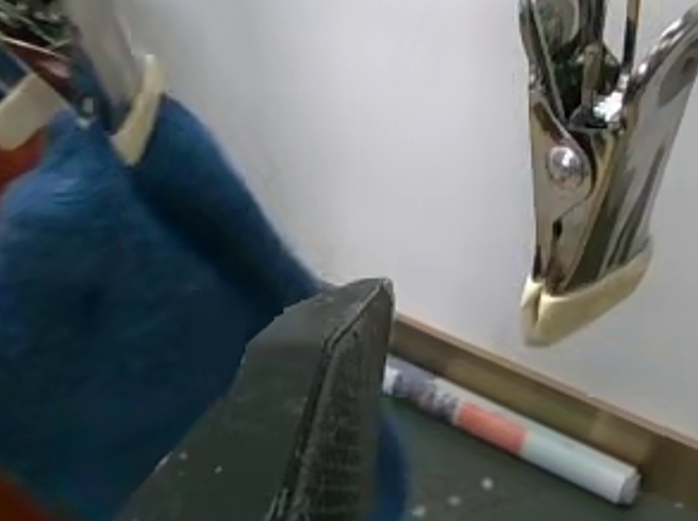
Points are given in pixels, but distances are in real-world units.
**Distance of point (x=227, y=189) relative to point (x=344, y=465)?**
Just about 0.135 m.

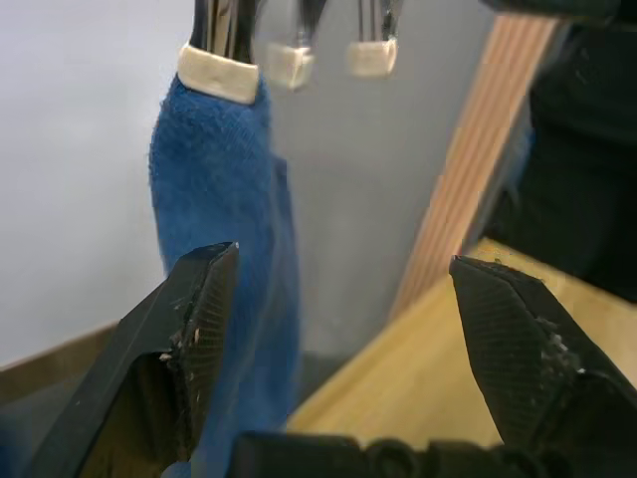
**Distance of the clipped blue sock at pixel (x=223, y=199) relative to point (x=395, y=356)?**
Just about 0.214 m.

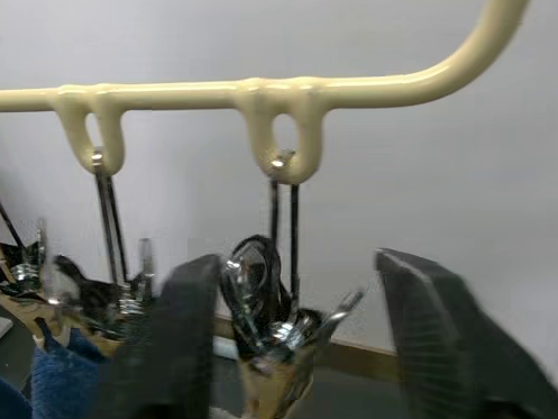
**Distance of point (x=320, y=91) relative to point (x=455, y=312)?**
Just about 0.078 m.

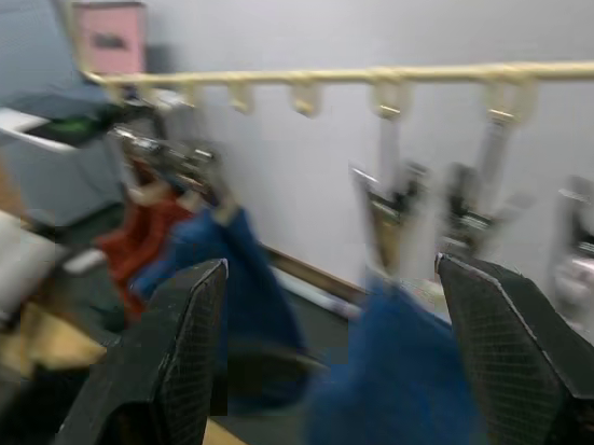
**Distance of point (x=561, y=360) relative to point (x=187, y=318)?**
Just about 0.060 m.

